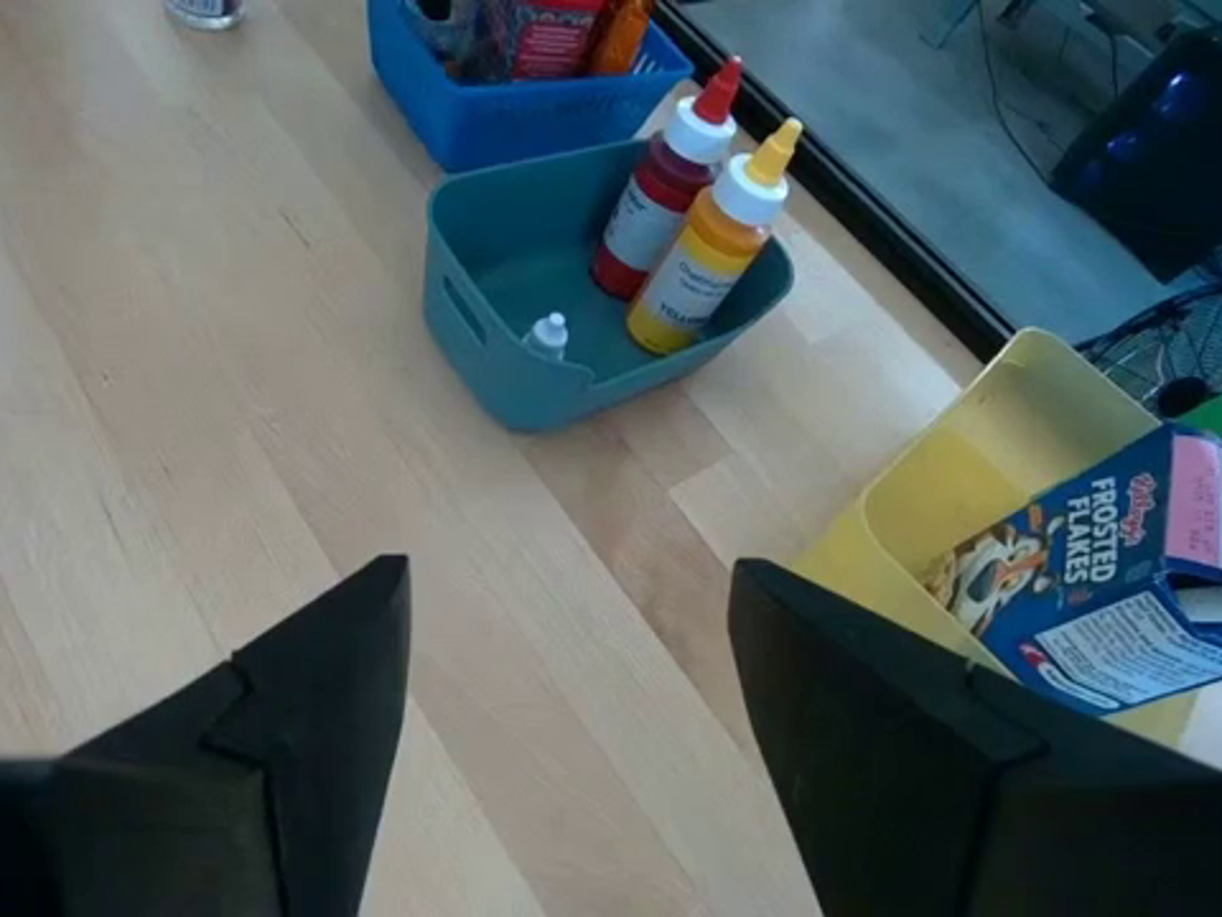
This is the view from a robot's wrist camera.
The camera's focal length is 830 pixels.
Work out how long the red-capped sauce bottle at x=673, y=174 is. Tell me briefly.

At its longest, the red-capped sauce bottle at x=673, y=174 measures roughly 0.111 metres.

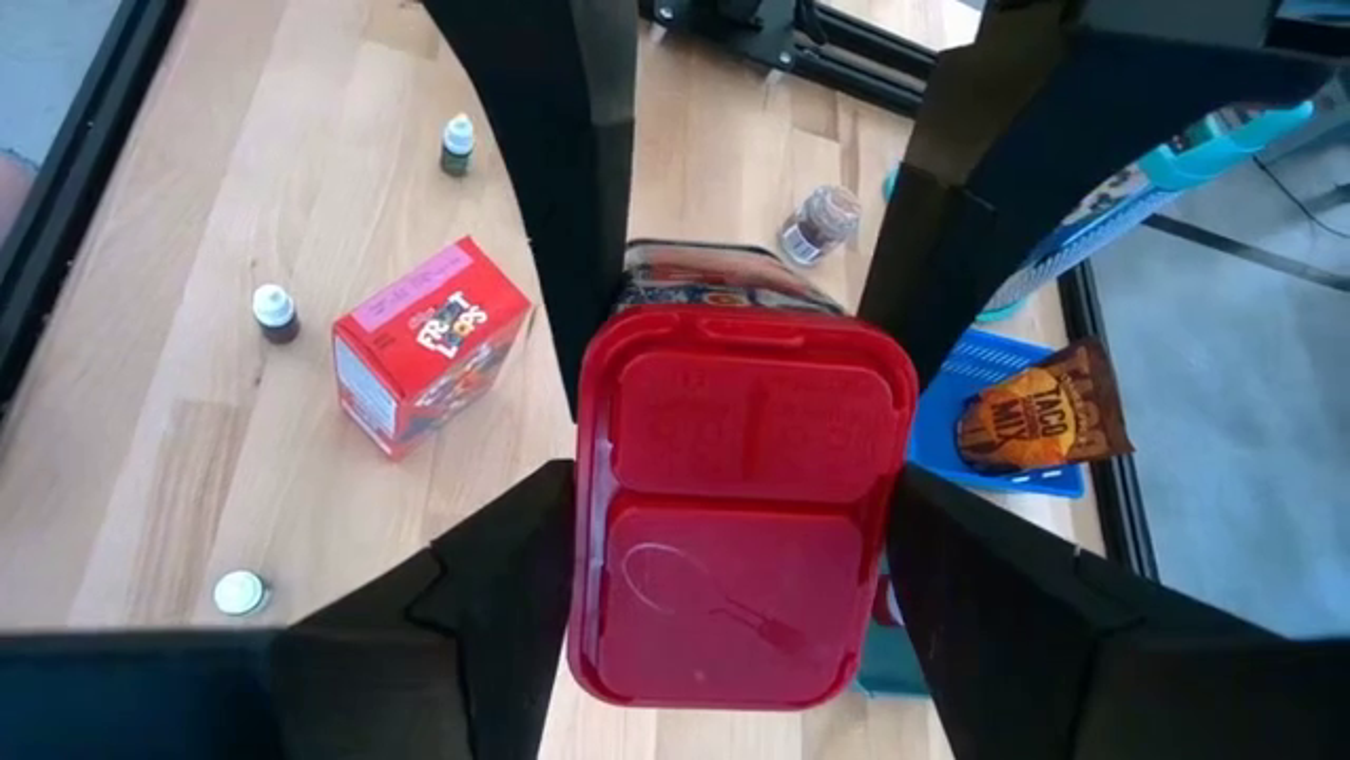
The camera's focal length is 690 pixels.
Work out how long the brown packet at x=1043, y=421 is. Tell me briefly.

At its longest, the brown packet at x=1043, y=421 measures roughly 0.117 metres.

